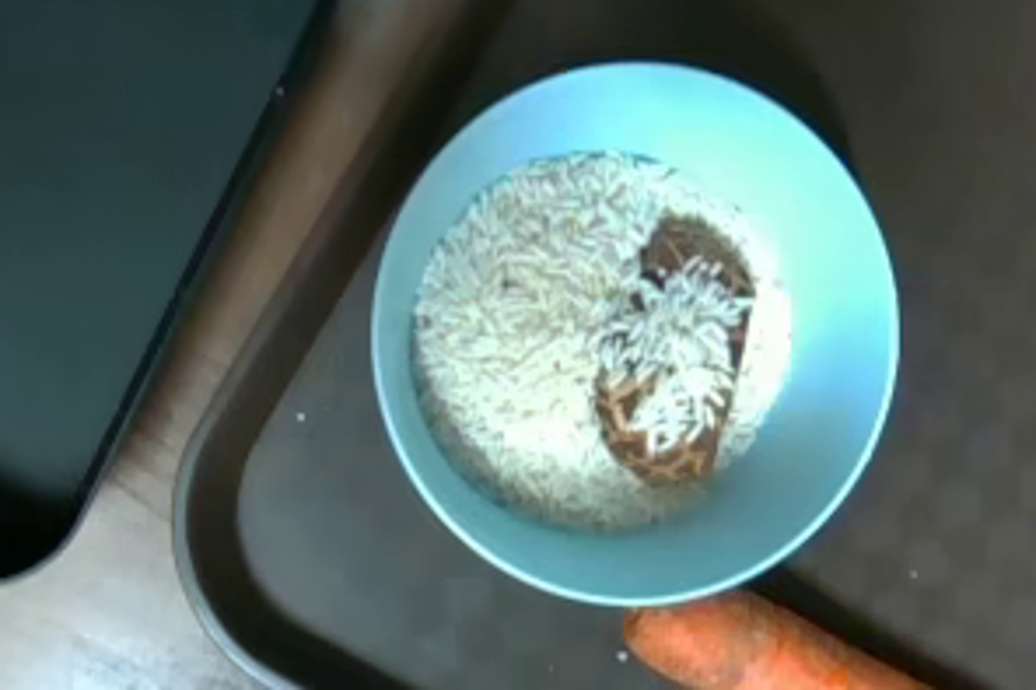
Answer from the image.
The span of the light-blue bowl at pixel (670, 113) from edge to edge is 120 millimetres.
